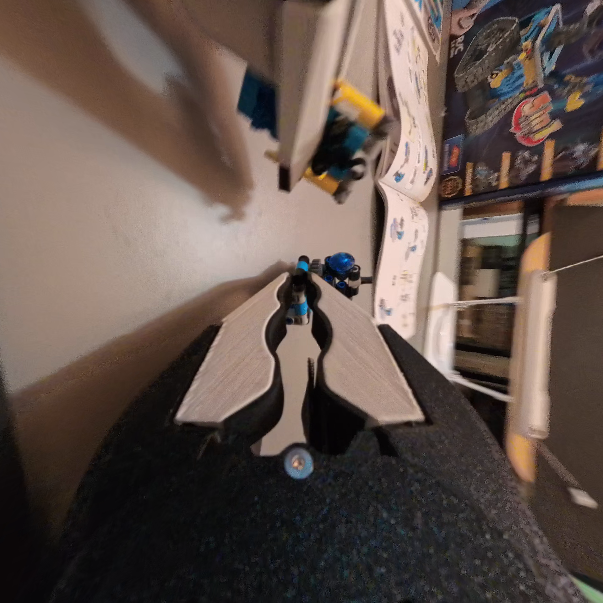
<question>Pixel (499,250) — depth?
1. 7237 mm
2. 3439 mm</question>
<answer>2. 3439 mm</answer>
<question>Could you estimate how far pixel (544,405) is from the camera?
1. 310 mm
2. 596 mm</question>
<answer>1. 310 mm</answer>
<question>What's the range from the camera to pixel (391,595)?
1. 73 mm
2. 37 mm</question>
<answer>2. 37 mm</answer>
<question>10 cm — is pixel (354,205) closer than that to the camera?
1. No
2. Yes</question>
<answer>1. No</answer>
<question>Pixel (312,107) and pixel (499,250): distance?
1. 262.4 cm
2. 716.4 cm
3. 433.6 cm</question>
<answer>3. 433.6 cm</answer>
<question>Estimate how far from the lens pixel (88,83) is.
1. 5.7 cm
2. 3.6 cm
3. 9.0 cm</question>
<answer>3. 9.0 cm</answer>
